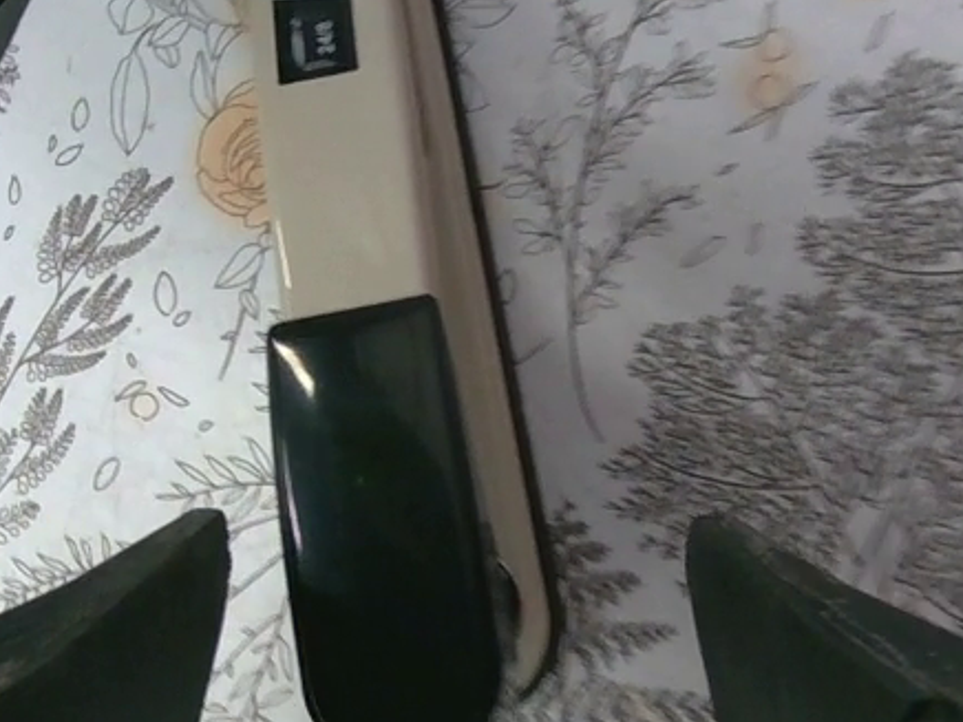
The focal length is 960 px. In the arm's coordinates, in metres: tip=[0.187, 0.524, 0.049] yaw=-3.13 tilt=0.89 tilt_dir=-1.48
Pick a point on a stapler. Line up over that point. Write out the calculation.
Stapler: pixel (416, 548)
Spot straight below the gripper: (456, 532)
Error right in the image ≈ -0.003 m
Error up in the image ≈ 0.000 m
Image right, in the arm's axes = (cos(yaw), sin(yaw)) = (cos(-3.13), sin(-3.13)) = (-1.000, -0.012)
Image up, in the arm's axes = (-sin(yaw), cos(yaw)) = (0.012, -1.000)
Move = error right × image right + error up × image up = -0.003 × (-1.000, -0.012) + 0.000 × (0.012, -1.000) = (0.003, 0.000) m
New position = tip + move = (0.187, 0.524) + (0.003, 0.000) = (0.190, 0.524) m
Length of the move = √(0.003² + 0.000²) = 0.003 m
Lined up before moving (within 0.02 m)? 0.003 < 0.02, so yes
